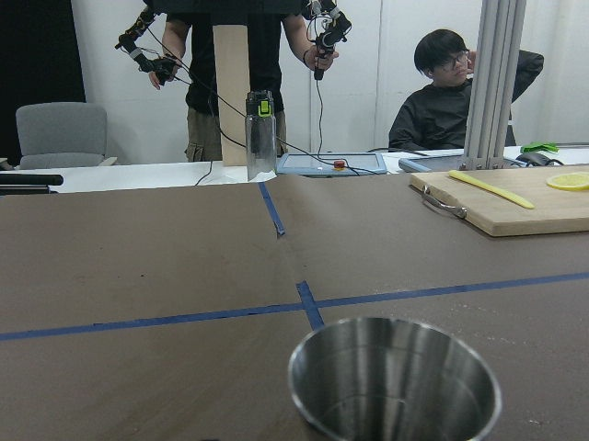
Query: is the point at <378, 380> behind the point at <411, 285> depth-wise
a: No b: Yes
Result: a
Query: is the point at <262, 278> behind the point at <560, 205> depth-wise
a: No b: Yes
Result: a
Query: is the point at <162, 367> behind the point at <386, 58> depth-wise
a: No b: Yes
Result: a
Query: What's the z-distance of the point at <434, 416> from the camera?
a: 18.7 cm b: 11.5 cm c: 30.3 cm
Result: b
Query: Please compute the straight-line distance between the point at <386, 58> and the point at <162, 367>.
a: 265.1 cm b: 63.1 cm c: 129.4 cm d: 30.8 cm
Result: a
Query: what's the real distance the point at <378, 380> to the point at <560, 205>
a: 84.8 cm b: 31.1 cm c: 51.4 cm
Result: c
